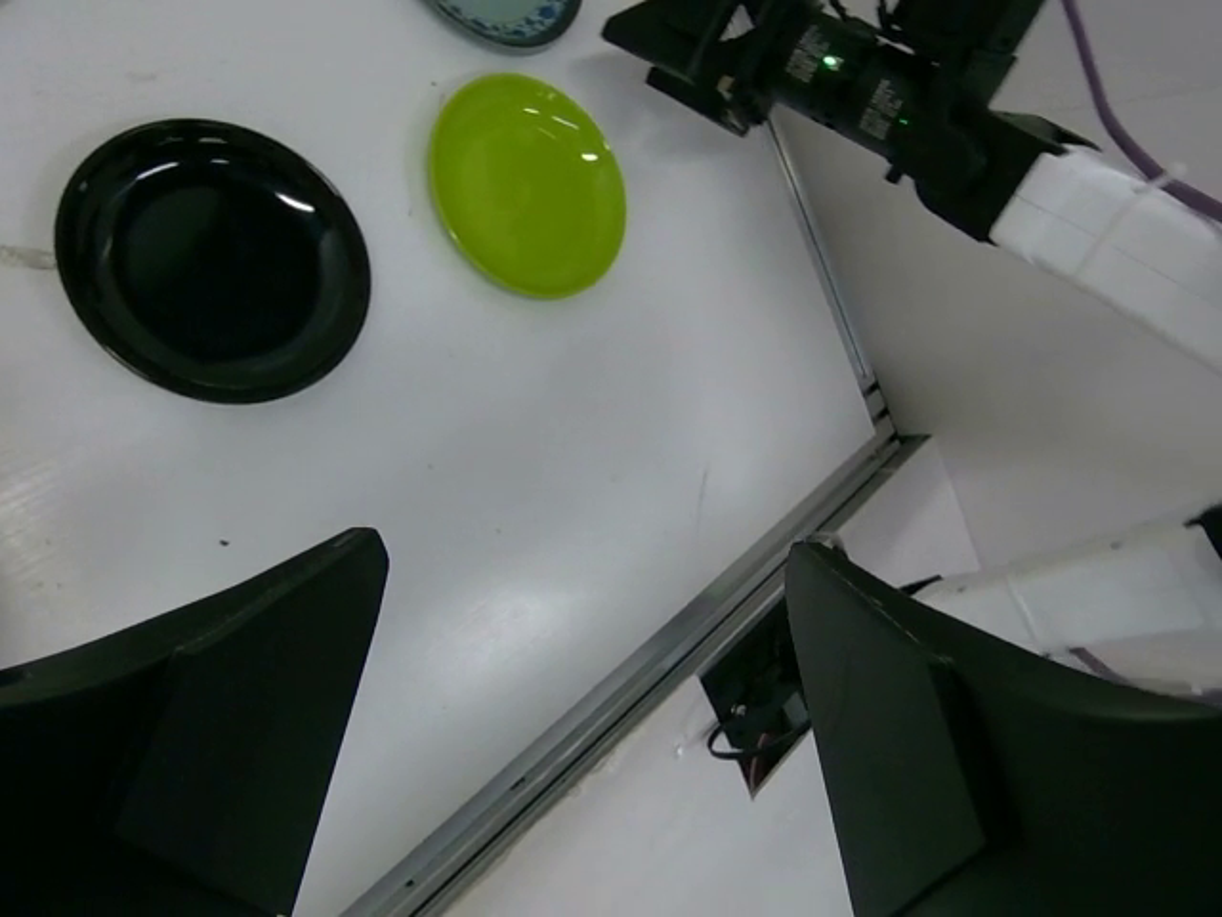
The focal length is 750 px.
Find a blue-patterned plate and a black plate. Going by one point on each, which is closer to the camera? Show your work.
Blue-patterned plate: at (499, 29), depth ≈ 50.6 cm
Black plate: at (214, 258), depth ≈ 39.5 cm
Depths: 39.5 < 50.6
Closer to the camera: black plate
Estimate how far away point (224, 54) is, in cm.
41.2
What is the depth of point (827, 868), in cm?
66.2
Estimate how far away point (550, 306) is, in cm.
52.6
